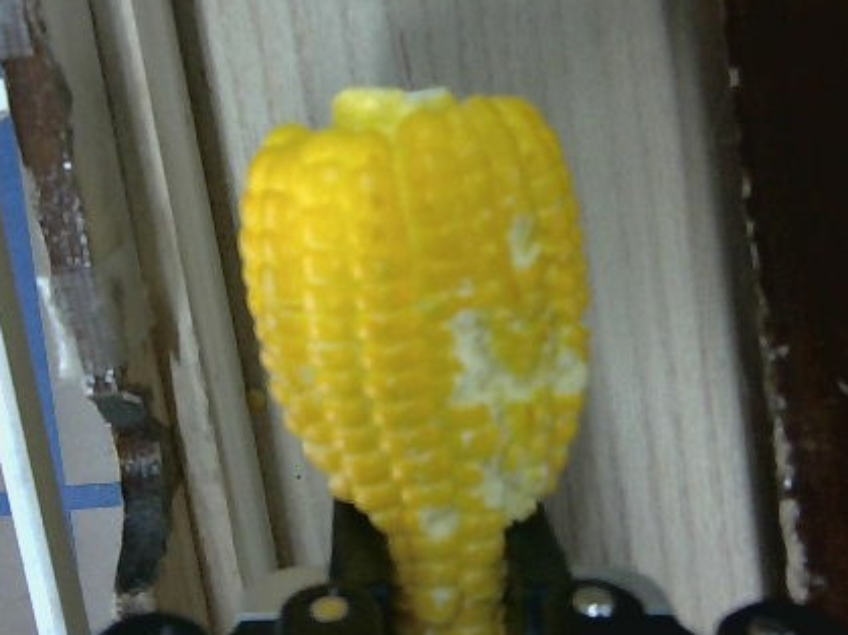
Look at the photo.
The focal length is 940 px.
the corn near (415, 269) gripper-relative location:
Left: 0.2 inches; up: 2.0 inches; back: 1.2 inches.
